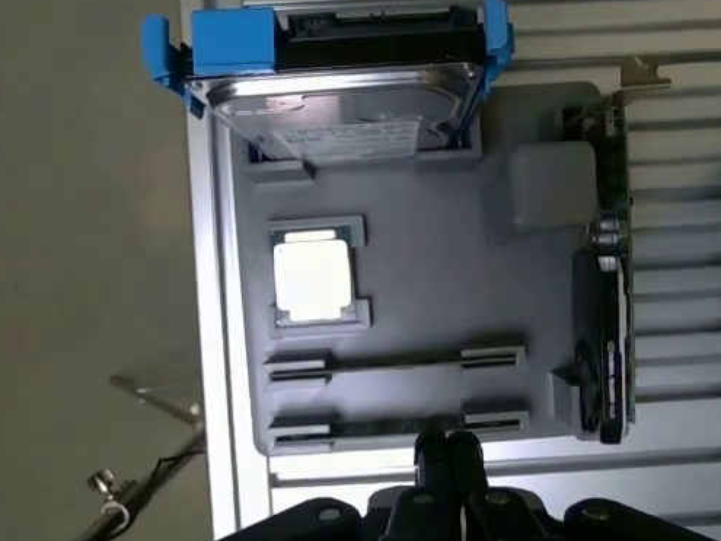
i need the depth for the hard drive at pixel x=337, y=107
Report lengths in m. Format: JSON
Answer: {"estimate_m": 0.209}
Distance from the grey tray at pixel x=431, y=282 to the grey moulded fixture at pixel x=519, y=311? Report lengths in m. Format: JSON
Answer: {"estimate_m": 0.053}
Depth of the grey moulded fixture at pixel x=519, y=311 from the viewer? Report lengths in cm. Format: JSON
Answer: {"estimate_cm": 32.4}
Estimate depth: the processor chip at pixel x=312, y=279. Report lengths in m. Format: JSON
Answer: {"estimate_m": 0.320}
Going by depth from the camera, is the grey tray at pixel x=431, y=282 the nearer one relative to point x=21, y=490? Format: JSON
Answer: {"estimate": true}
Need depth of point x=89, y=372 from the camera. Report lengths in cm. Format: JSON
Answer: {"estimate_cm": 127.4}
